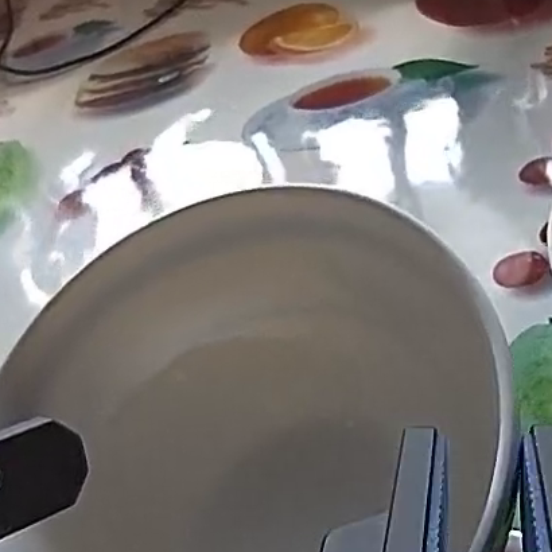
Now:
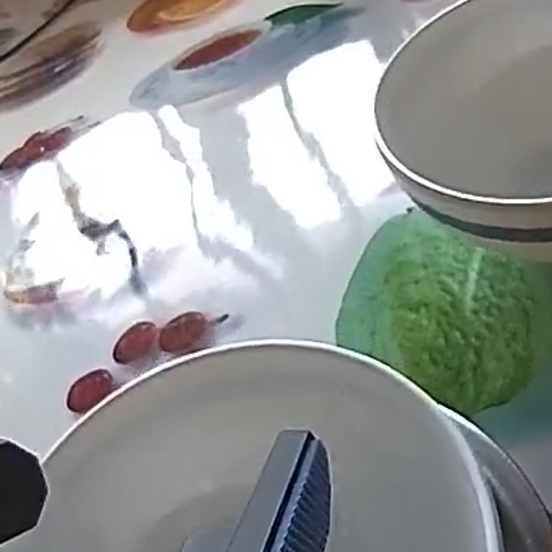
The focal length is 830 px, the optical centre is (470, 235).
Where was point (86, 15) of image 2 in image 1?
[194, 24]
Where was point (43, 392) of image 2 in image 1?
hidden
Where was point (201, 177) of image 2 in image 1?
hidden
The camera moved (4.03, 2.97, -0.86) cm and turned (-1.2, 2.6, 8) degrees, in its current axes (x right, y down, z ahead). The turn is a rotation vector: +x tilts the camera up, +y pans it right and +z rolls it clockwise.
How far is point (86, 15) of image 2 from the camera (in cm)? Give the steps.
Same point in image 1: (194, 24)
Lens distortion: too large to triangulate
Depth by eye ~ 53.2 cm
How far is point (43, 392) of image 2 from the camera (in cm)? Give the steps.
Same point in image 1: hidden, so can't triangulate
Depth by eye ~ 28.4 cm
